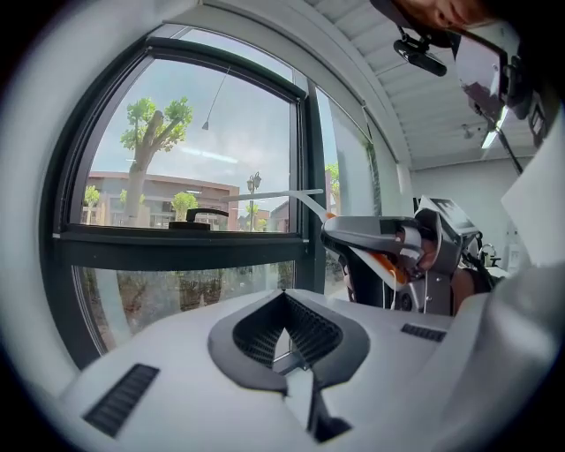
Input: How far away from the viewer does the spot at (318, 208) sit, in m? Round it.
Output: 0.19m.
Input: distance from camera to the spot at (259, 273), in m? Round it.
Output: 0.51m.
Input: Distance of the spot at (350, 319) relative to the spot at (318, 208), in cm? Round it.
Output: 15cm.
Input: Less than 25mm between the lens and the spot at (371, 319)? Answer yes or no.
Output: No.
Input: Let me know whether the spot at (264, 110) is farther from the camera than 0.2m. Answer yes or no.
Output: Yes.
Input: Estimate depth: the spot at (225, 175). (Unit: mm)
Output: 454mm.
